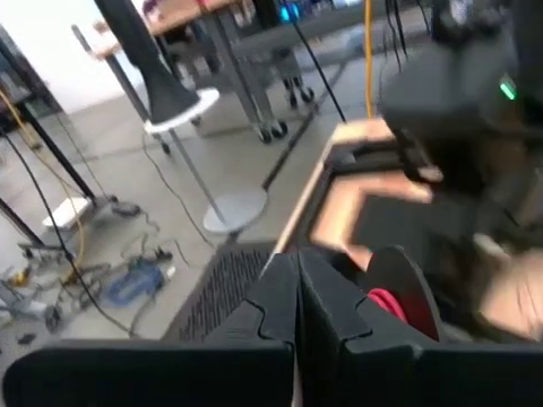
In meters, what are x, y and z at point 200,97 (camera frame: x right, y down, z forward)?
(-0.343, -0.511, 1.763)

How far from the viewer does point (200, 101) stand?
5.627 ft

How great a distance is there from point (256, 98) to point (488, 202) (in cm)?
240.8

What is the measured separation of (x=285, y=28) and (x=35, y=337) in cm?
215.8

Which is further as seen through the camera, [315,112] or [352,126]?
[315,112]

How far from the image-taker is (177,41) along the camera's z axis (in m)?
3.30

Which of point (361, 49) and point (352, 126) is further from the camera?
point (361, 49)

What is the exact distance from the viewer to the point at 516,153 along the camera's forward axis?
8.21 inches

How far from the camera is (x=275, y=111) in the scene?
9.995 feet

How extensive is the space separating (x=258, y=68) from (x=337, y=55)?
53.8cm

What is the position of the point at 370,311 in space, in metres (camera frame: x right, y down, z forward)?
(0.018, 0.020, 0.068)

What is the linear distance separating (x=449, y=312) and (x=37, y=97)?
99.66 inches

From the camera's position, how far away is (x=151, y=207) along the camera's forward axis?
8.222 feet

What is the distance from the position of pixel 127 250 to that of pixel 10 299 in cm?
70.8

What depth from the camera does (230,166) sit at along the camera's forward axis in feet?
8.46

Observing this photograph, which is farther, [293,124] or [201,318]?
[293,124]

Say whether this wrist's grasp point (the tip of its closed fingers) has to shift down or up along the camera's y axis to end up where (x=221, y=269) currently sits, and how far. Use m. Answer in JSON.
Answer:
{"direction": "down", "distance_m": 0.124}

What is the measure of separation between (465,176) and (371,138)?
0.39 meters

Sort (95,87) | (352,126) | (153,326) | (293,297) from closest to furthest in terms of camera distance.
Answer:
(293,297)
(352,126)
(153,326)
(95,87)

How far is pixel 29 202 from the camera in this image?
123.77 inches

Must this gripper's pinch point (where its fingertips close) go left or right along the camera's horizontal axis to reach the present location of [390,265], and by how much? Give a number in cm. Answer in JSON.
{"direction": "right", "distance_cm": 3.3}

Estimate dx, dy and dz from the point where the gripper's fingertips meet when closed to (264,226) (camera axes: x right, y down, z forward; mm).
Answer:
(-46, 97, 1753)

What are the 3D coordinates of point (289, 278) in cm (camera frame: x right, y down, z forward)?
(0.4, 1.7, 8.3)

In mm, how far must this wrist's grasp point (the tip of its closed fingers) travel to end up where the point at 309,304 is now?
31

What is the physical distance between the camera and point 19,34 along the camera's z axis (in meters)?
4.75

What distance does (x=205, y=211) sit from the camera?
7.182 feet

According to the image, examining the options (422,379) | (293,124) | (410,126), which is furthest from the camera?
(293,124)
